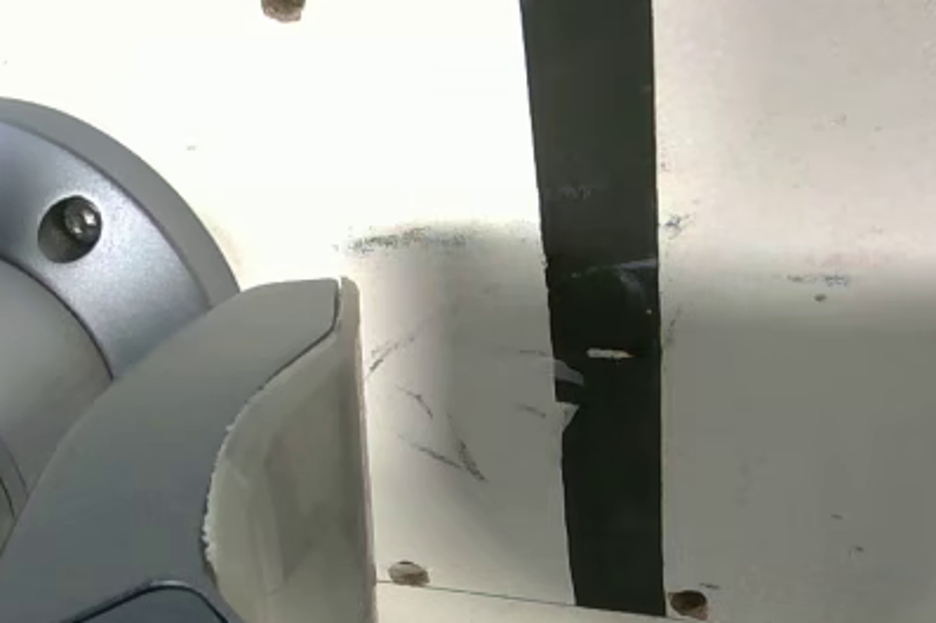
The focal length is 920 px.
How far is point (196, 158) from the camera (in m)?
0.181
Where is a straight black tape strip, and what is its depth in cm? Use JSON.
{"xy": [600, 236], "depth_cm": 16.2}
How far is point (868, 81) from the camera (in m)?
0.135
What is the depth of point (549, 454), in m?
0.192
